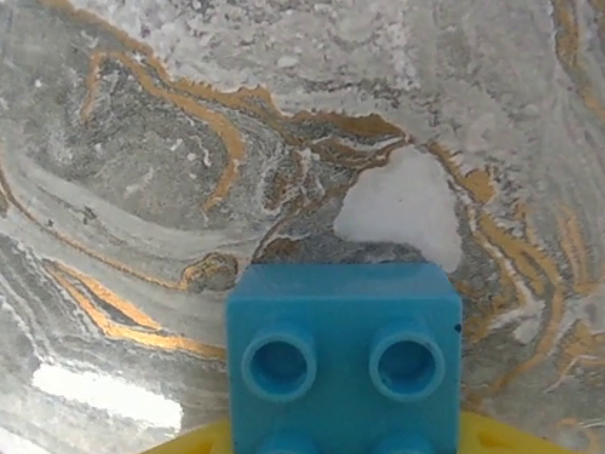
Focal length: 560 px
the point at (x=193, y=32) depth value:
88 mm
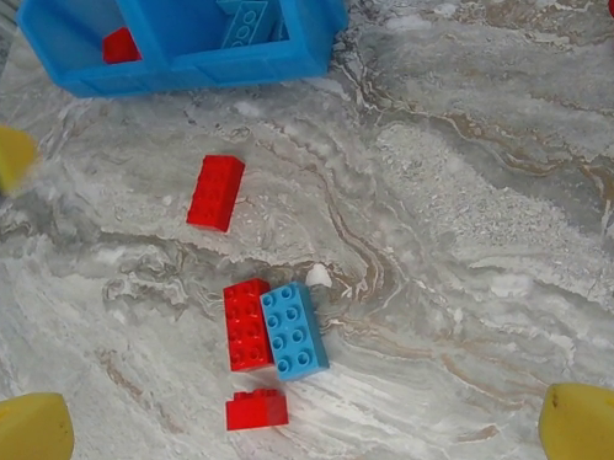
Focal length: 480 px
the point at (x=593, y=148) depth value:
304 mm
